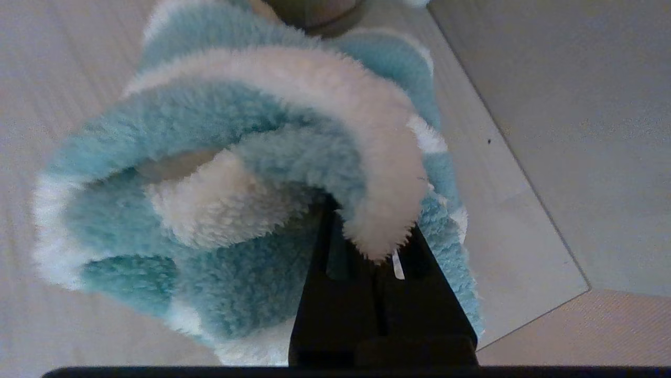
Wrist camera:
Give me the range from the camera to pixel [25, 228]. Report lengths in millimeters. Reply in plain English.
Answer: Roughly 211 millimeters from the viewpoint.
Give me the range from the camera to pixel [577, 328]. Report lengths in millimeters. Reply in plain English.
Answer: Roughly 205 millimeters from the viewpoint.
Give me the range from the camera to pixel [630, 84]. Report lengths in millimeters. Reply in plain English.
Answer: Roughly 130 millimeters from the viewpoint.
